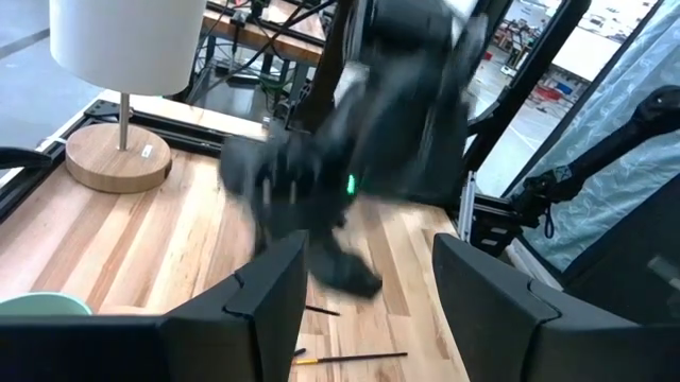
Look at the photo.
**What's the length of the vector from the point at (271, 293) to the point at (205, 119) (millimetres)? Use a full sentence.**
A straight line from the point at (271, 293) to the point at (205, 119) would be 763 millimetres long.

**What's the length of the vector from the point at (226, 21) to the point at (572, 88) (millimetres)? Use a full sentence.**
A straight line from the point at (226, 21) to the point at (572, 88) would be 4185 millimetres long.

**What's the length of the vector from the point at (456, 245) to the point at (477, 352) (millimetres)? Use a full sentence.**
A straight line from the point at (456, 245) to the point at (477, 352) would be 27 millimetres long.

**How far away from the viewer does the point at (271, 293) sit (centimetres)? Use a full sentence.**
From the viewpoint of this photo, the point at (271, 293) is 6.9 centimetres away.

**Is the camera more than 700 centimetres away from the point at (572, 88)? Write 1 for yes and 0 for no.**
0

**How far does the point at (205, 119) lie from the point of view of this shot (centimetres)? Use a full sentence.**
The camera sees the point at (205, 119) at a depth of 75.3 centimetres.

